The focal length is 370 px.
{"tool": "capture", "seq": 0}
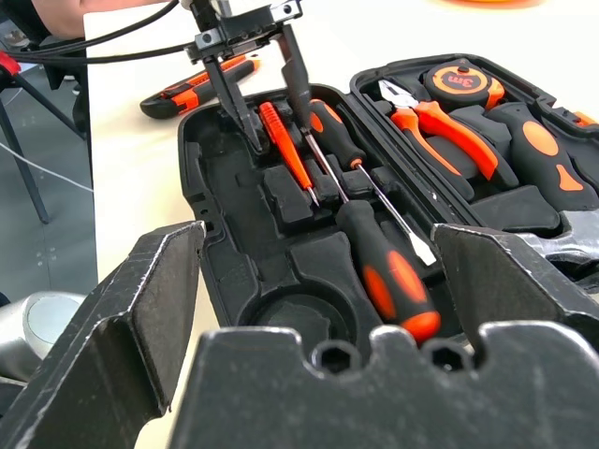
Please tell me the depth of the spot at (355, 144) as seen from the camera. 28.7 cm
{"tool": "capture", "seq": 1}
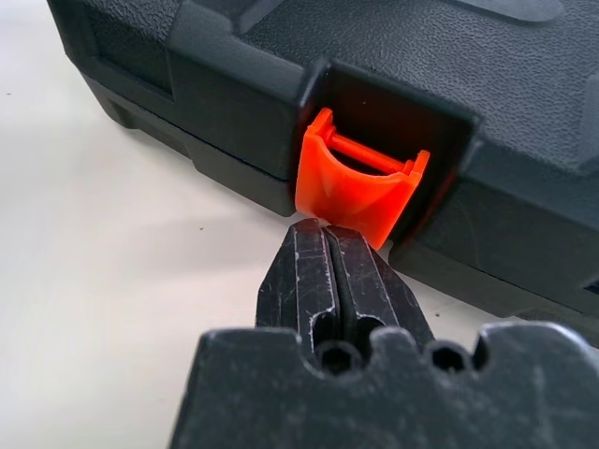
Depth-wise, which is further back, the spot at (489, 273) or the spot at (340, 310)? the spot at (489, 273)
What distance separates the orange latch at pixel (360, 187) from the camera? 8.3 cm
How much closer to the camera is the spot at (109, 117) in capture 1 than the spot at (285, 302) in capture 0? 5.4 cm
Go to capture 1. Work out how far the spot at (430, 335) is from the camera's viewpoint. 6.0 cm
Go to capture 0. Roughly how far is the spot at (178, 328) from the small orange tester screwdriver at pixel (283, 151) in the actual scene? 21.0 cm
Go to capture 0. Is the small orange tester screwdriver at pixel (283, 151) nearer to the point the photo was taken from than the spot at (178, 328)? nope
